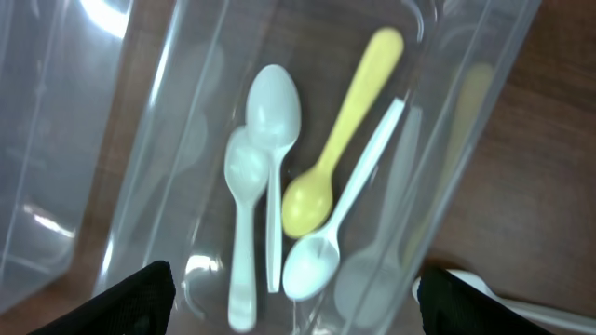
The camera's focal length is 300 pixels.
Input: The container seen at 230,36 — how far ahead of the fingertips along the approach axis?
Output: About 6.6 inches.
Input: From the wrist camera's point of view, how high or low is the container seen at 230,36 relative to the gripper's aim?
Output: Estimate: 2.6 inches up.
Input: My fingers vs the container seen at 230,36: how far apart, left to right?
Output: 1.9 inches left, more or less.
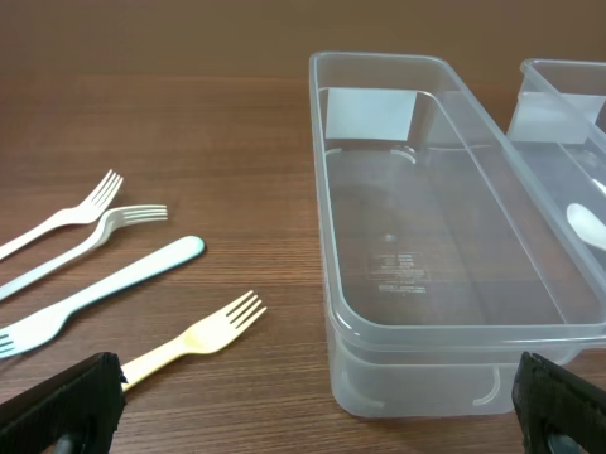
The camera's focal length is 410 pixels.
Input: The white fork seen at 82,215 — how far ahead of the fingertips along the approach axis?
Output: About 9.3 inches.
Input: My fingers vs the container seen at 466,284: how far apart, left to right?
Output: 4.4 inches right, more or less.
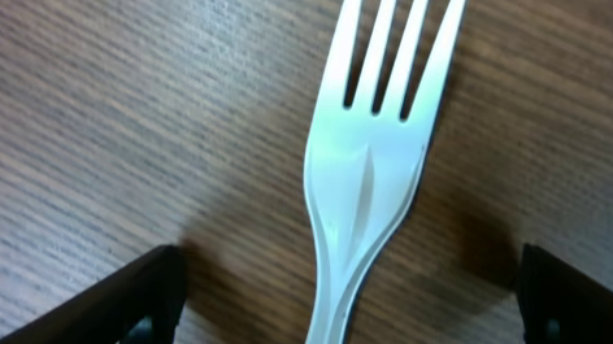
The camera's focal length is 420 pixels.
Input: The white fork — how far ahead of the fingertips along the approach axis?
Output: About 0.6 inches.
